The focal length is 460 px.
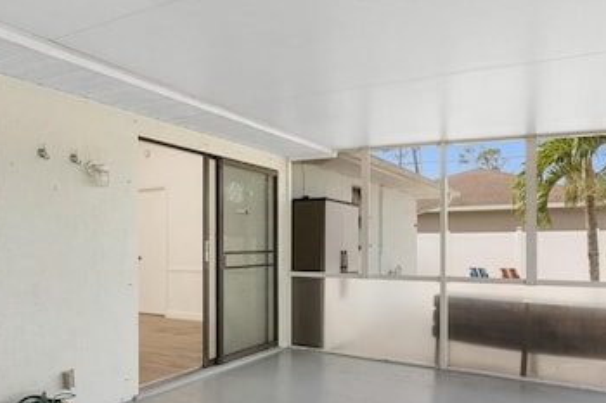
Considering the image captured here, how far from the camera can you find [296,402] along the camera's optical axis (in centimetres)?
365

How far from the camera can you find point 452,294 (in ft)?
15.4

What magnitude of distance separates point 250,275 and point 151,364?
4.66 feet

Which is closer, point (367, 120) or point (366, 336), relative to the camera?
point (367, 120)

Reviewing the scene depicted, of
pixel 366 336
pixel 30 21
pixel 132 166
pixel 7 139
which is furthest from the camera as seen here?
pixel 366 336

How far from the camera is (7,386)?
2.98 metres

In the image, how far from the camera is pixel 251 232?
5.42 metres

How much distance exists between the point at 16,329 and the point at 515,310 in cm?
423

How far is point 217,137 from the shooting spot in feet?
16.0

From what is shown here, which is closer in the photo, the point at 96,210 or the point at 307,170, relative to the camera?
the point at 96,210

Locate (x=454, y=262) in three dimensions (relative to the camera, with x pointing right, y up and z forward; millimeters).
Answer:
(1657, -679, 4782)

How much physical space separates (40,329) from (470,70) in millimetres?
3323

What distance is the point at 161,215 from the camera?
8.11 meters

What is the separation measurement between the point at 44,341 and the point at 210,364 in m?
1.91

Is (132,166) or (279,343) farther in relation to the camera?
(279,343)

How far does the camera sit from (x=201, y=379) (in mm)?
4350

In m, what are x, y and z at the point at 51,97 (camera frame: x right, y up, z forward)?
(-1.73, 0.69, 3.44)

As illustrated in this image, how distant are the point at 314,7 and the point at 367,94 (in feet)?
4.22

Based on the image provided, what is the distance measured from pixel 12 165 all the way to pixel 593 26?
137 inches

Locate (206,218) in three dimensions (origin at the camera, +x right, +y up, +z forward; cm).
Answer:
(-99, -22, 491)

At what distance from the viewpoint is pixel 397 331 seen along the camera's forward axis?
5.01 meters

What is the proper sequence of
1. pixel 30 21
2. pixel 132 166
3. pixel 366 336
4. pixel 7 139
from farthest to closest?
pixel 366 336 → pixel 132 166 → pixel 7 139 → pixel 30 21

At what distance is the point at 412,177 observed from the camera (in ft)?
18.6
